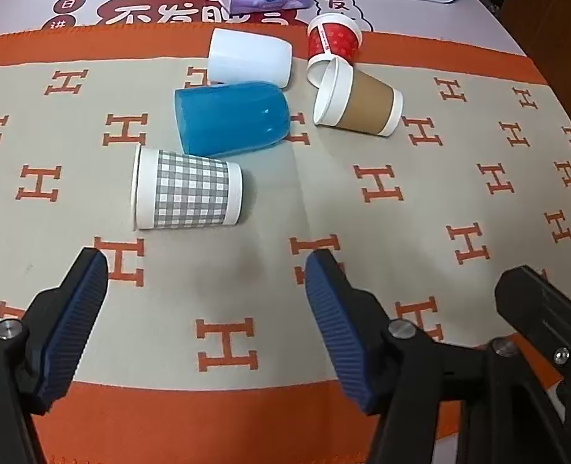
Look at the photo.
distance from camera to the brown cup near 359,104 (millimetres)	378
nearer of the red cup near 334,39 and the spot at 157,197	spot at 157,197
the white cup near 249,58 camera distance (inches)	15.1
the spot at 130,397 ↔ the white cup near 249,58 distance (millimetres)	358
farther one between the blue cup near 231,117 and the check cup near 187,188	blue cup
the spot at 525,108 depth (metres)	0.525
